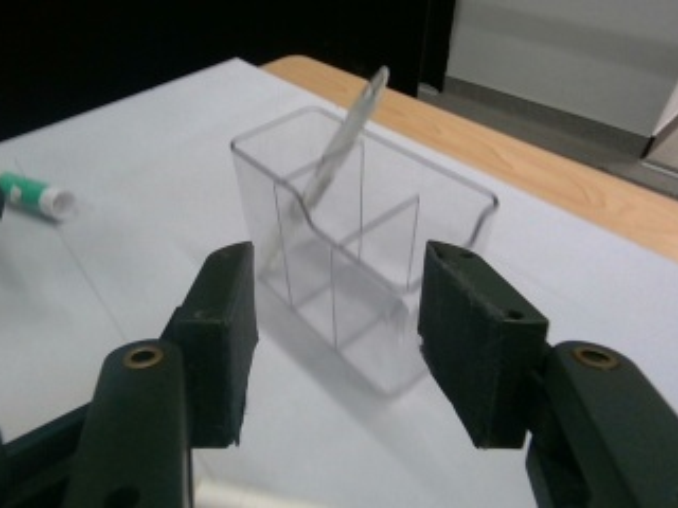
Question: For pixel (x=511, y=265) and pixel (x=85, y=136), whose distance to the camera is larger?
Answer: pixel (x=85, y=136)

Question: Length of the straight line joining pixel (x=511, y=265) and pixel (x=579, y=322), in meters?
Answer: 0.054

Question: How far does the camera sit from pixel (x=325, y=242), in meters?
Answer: 0.208

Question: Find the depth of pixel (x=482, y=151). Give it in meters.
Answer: 0.456

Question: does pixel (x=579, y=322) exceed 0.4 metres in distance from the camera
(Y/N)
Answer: N.

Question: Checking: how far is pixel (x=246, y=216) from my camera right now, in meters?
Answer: 0.272

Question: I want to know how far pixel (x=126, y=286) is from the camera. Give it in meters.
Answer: 0.305

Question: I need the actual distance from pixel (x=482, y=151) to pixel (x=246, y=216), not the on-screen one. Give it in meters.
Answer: 0.276

